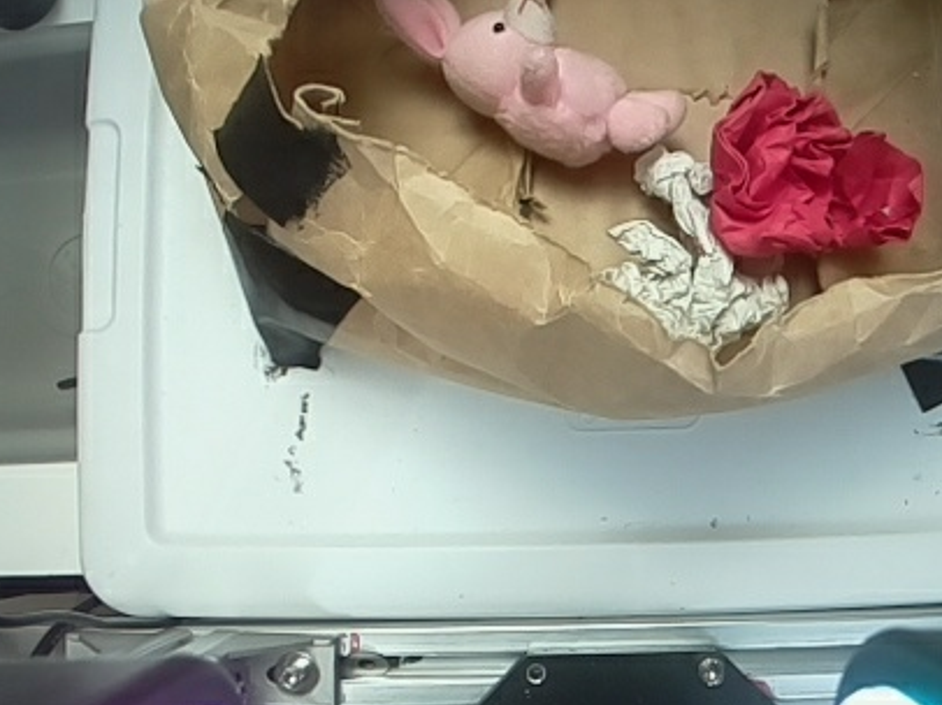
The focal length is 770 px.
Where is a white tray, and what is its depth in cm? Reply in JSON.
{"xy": [627, 490], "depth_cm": 26.8}
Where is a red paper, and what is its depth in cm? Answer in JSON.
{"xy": [810, 170], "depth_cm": 22.6}
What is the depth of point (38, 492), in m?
0.278
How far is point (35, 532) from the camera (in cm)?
27.7
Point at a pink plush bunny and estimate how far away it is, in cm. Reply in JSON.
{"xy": [532, 75], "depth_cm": 23.9}
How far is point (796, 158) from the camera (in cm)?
22.7
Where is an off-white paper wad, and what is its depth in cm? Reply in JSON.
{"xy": [692, 277], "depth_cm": 23.7}
